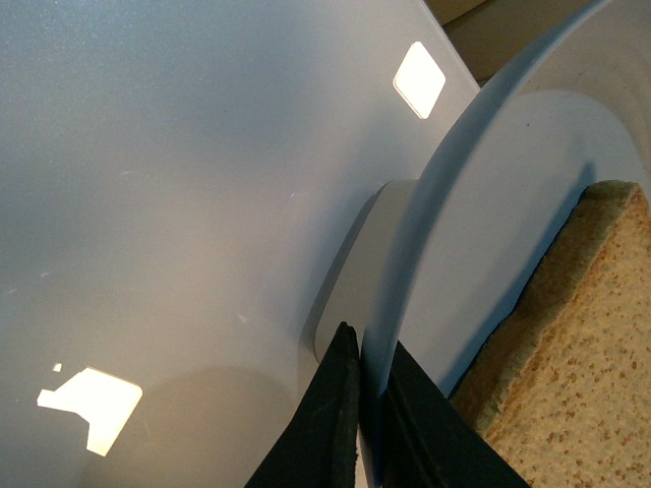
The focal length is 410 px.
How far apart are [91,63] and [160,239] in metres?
0.150

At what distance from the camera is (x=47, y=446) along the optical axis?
1.031 ft

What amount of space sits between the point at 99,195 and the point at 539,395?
0.335 metres

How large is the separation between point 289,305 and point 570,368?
0.331m

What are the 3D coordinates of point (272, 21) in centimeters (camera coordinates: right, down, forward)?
(-5.4, -23.4, 41.5)

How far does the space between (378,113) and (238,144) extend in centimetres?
19.6

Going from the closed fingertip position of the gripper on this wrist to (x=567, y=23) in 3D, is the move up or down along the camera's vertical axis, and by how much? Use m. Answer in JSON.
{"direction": "up", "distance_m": 0.069}

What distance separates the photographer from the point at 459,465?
2.37 inches

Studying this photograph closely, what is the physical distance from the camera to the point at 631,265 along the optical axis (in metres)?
0.139

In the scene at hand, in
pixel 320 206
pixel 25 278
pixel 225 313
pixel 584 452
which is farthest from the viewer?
pixel 320 206

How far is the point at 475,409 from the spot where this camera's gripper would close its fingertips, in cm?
5.0

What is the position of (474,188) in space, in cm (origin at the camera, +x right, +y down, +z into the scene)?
(4.3, -1.8, 11.6)

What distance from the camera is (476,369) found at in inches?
5.10

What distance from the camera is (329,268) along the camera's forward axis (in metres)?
0.467

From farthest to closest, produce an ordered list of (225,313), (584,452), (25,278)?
(225,313)
(25,278)
(584,452)

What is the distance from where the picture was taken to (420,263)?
0.080 m

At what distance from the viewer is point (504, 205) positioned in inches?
4.92

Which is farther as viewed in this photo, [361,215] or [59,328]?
[361,215]

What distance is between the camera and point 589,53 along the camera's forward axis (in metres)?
0.119

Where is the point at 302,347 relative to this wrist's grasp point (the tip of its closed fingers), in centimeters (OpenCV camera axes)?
(-3.4, 8.6, 34.7)

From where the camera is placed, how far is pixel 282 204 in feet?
1.405

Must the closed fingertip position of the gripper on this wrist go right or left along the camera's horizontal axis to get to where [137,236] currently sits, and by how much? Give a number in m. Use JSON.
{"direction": "left", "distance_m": 0.169}

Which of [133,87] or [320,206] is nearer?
[133,87]

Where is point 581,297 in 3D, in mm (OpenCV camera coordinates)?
(82, 15, 129)

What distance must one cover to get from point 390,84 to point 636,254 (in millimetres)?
429

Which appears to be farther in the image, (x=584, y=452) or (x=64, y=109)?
(x=64, y=109)

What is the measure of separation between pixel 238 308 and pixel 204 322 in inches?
1.40
